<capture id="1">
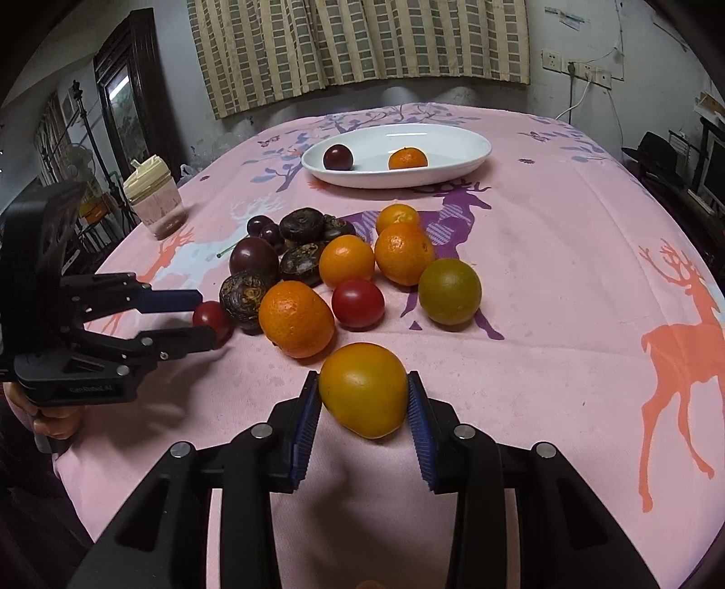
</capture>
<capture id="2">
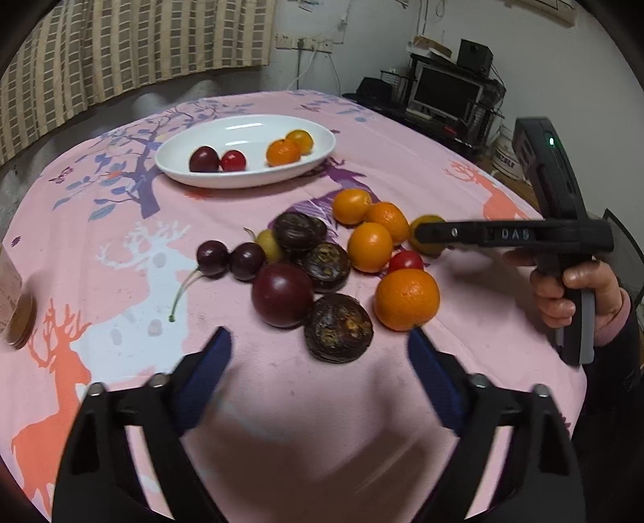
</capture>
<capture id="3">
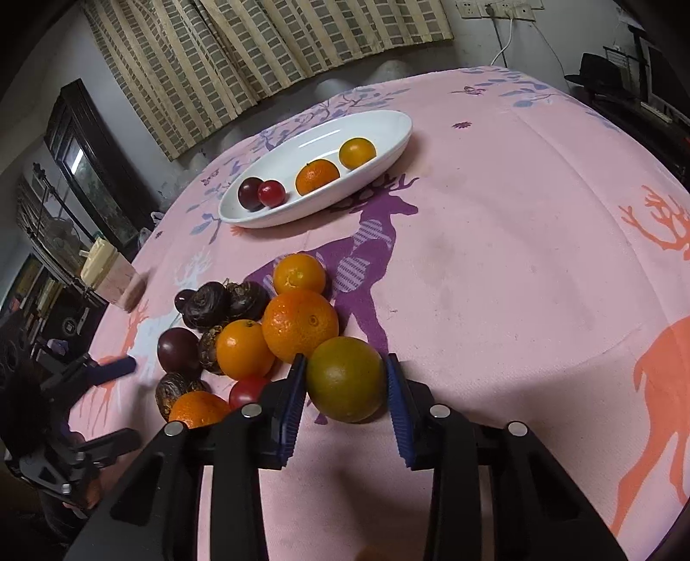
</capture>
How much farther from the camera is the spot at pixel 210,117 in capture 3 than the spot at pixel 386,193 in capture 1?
53.0 centimeters
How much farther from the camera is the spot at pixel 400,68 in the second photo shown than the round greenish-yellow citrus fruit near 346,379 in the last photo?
110.9 centimeters
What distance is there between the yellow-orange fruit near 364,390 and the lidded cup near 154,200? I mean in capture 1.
41.1 centimeters
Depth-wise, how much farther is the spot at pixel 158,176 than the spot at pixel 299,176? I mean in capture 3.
97.5 centimeters
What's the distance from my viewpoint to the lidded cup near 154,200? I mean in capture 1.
30.0 centimeters
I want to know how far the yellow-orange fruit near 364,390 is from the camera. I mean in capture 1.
10.4 centimeters
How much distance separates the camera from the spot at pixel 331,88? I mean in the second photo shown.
115.9 centimeters
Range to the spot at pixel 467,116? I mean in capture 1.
51.6 centimeters
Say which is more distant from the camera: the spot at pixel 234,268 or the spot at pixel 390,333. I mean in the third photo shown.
the spot at pixel 234,268
